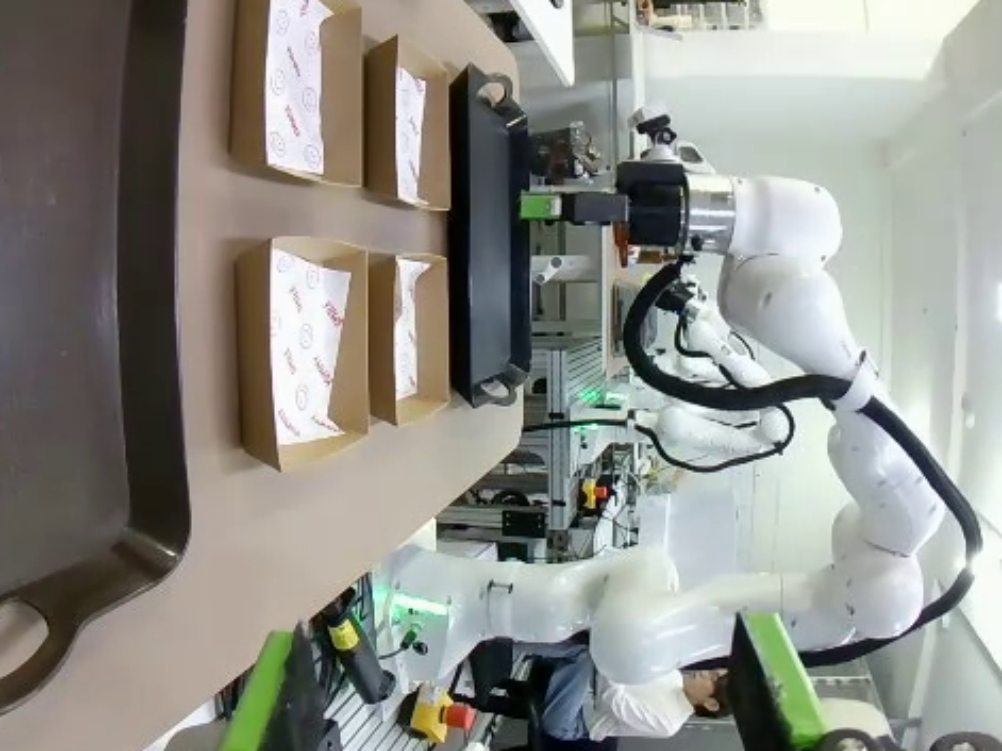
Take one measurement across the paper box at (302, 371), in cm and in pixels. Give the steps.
Physical size ≈ 15.8 cm
Edge pixels: (301, 236), (304, 464)
Size in pixels = √((304 - 301)² + (464 - 236)²) = 228 px
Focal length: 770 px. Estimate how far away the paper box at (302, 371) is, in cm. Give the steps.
Depth = focal length · physical size / size in pixels = 770 · 15.8 / 228 = 53.4 cm
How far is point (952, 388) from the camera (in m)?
3.798
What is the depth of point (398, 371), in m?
0.692
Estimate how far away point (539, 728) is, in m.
3.321
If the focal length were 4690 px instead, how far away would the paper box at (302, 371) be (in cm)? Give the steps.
Depth = focal length · physical size / size in pixels = 4690 · 15.8 / 228 = 325.0 cm
